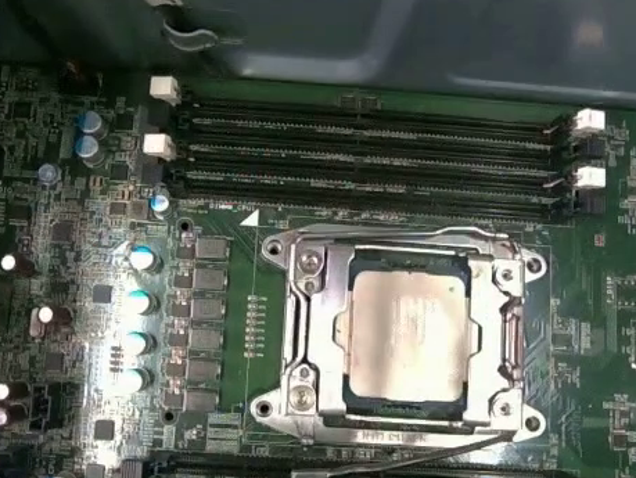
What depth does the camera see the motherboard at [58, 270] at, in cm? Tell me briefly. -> Close to 18.9cm.
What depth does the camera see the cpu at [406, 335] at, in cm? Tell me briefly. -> Close to 18.8cm.
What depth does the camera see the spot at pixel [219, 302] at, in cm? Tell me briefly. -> Close to 18.5cm.
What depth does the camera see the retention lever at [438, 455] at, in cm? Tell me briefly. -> Close to 18.8cm.
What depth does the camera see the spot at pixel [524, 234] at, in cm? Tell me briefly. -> Close to 20.7cm.
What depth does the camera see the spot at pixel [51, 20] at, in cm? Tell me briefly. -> Close to 17.4cm.
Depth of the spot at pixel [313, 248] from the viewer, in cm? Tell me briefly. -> Maybe 19.5cm.
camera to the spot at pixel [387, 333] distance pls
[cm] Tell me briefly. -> I'd say 18.8cm.
